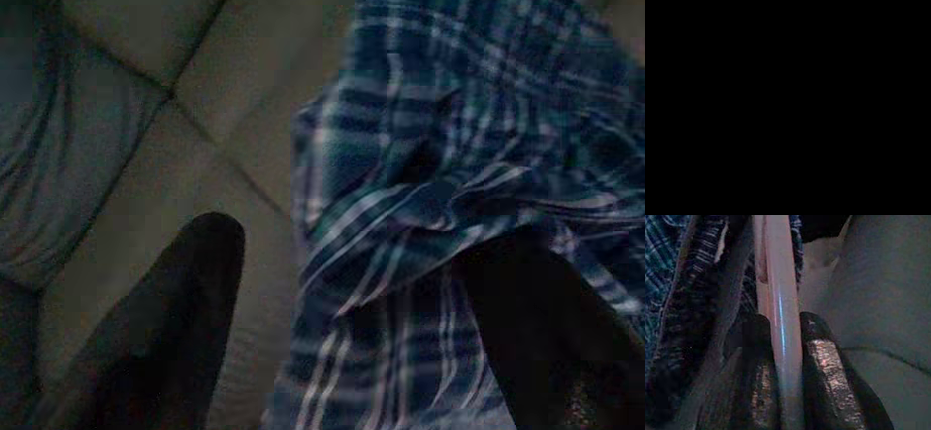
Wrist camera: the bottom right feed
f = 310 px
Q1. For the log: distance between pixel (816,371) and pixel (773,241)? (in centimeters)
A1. 3.6

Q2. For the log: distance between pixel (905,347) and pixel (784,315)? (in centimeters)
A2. 46.1

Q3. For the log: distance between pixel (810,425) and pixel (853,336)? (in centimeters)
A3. 46.1

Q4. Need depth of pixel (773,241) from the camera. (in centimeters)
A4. 8.0

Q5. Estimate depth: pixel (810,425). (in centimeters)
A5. 6.2

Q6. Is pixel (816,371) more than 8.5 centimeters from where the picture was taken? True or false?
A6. false

